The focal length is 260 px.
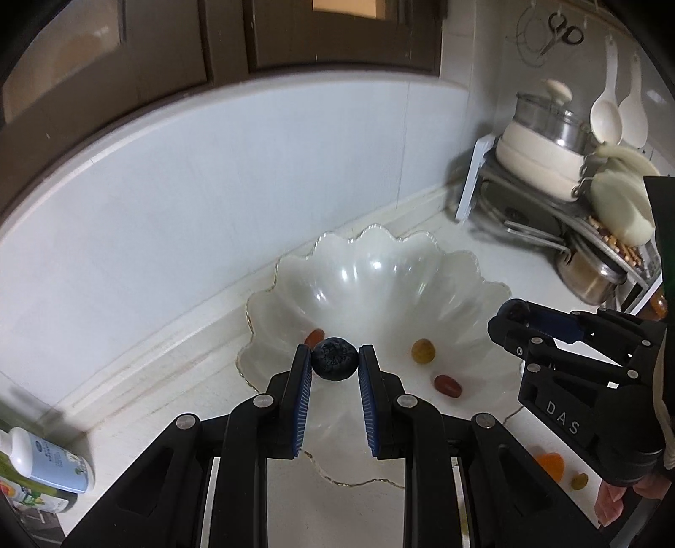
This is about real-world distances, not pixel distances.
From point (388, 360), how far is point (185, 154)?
273 millimetres

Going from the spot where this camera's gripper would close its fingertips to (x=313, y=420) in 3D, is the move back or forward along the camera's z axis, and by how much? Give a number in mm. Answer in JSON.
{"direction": "forward", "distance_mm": 85}

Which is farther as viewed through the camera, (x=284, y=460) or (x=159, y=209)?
(x=284, y=460)

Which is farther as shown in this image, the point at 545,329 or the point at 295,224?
the point at 295,224

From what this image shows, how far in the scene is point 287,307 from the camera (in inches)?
10.76

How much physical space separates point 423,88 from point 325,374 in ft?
1.17

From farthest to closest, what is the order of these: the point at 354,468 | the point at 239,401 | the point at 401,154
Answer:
the point at 401,154
the point at 239,401
the point at 354,468

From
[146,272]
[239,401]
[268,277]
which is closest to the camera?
[146,272]

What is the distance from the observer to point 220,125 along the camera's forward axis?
16.0 centimetres

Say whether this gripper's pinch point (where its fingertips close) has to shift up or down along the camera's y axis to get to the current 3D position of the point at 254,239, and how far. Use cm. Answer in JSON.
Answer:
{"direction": "up", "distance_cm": 8.3}

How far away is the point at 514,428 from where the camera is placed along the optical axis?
0.20 m

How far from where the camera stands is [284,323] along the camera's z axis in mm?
266

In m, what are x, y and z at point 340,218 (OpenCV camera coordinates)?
(0.007, -0.086, 0.323)

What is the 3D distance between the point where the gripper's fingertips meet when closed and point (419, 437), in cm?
7.6

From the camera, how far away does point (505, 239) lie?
1.360ft

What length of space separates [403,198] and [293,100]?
250 mm

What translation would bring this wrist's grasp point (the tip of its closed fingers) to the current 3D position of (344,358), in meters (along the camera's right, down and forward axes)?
(0.005, -0.002, -0.018)

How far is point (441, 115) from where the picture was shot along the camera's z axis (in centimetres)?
31.3

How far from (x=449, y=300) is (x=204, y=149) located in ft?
0.99

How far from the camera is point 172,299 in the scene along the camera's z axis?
0.23 m

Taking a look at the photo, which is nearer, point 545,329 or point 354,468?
point 545,329

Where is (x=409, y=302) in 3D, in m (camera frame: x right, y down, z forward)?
(0.092, 0.020, 0.314)

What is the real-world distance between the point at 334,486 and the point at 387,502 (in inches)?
2.10

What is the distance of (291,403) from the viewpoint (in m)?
0.08

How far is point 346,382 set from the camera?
0.25 m

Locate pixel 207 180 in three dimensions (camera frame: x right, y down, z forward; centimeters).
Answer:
(-10.5, -8.7, 18.2)

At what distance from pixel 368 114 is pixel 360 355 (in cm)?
25.6
